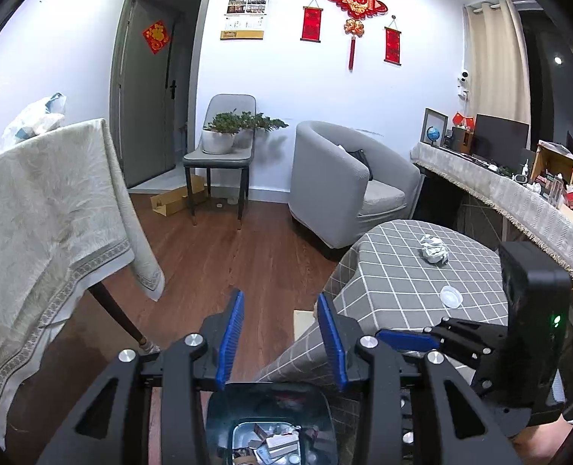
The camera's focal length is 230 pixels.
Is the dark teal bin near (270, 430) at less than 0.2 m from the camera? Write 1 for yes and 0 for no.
0
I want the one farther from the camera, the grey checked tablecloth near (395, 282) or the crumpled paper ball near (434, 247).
the crumpled paper ball
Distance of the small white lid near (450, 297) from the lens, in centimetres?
28.2 cm
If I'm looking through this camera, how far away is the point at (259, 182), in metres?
1.769 m
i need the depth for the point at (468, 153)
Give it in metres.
1.389 m
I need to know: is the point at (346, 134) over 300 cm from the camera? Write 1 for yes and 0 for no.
0
